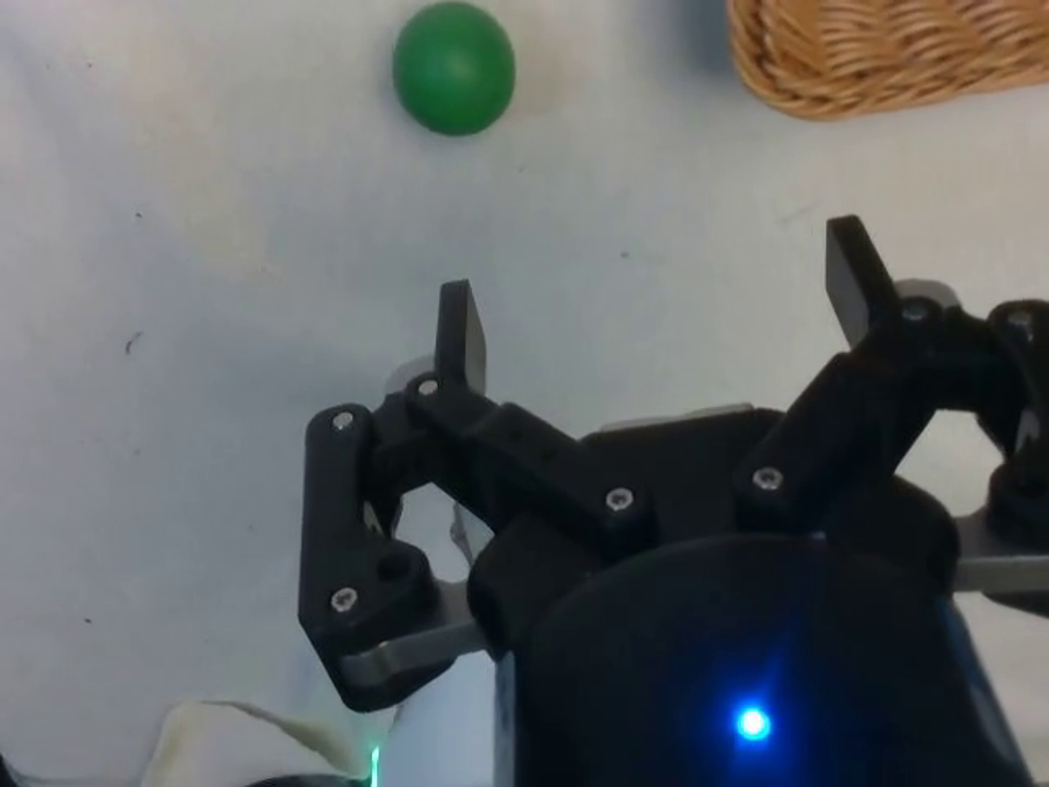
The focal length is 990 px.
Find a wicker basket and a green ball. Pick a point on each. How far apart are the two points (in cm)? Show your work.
Wicker basket: pixel (892, 58), depth ≈ 32.2 cm
Green ball: pixel (454, 64), depth ≈ 33.6 cm
Offset in the image plane ≈ 14.1 cm
Depth offset = 33.6 − 32.2 = 1.4 cm
Distance = √(offset in the image plane² + depth offset²) = √(14.1² + 1.4²) = 14.2 cm
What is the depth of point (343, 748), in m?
0.66
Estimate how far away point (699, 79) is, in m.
0.38
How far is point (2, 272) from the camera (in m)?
0.43
